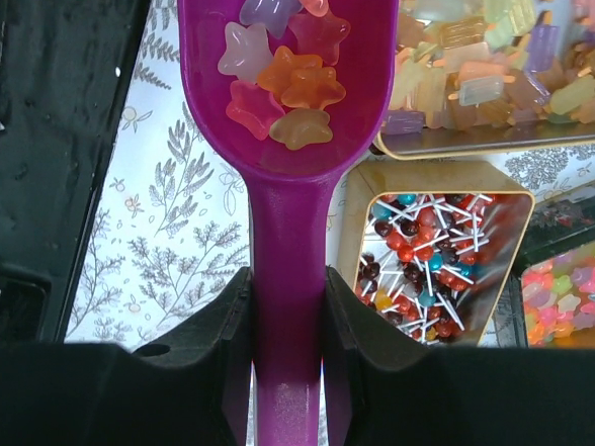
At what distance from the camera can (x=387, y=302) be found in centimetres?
33.8

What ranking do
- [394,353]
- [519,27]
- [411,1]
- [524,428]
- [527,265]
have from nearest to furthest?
[524,428], [394,353], [411,1], [519,27], [527,265]

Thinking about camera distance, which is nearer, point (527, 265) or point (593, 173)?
point (527, 265)

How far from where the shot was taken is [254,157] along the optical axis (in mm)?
99

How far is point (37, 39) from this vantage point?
0.716ft

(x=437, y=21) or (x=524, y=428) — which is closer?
(x=524, y=428)

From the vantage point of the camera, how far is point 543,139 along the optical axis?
242 mm

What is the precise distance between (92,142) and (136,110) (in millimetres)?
36

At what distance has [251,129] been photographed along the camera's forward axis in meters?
0.099

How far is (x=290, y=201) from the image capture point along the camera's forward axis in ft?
0.334

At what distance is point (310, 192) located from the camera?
10.2 cm

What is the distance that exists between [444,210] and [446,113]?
74mm

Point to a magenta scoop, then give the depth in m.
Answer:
(289, 219), 0.104 m

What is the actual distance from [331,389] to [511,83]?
0.239m

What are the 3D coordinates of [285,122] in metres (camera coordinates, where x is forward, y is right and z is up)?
(0.101, -0.003, 0.025)

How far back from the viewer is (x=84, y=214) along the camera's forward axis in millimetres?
275

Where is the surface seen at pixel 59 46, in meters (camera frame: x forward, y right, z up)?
(0.221, -0.135, 0.100)

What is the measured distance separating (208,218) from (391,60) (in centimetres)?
21.5
